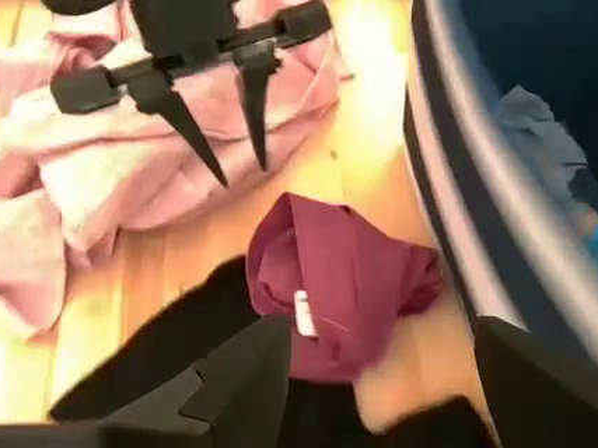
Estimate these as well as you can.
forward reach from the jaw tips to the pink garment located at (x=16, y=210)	10.3 inches.
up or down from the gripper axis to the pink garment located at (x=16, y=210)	Down.
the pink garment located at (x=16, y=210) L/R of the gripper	Left.
